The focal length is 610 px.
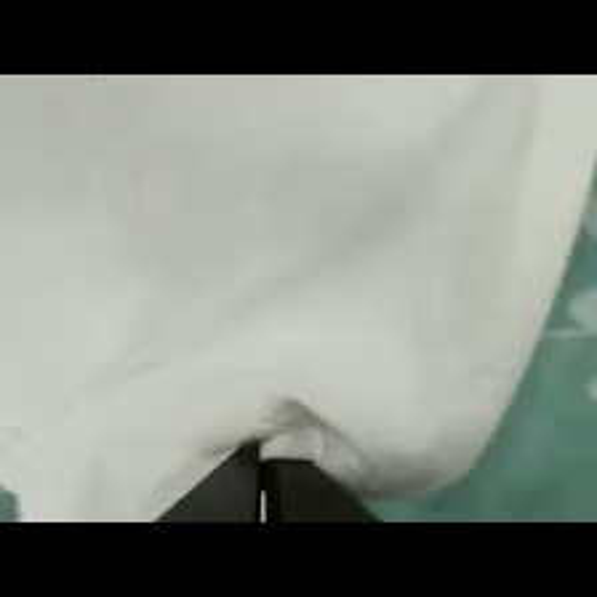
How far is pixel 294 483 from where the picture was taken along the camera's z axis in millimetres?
153
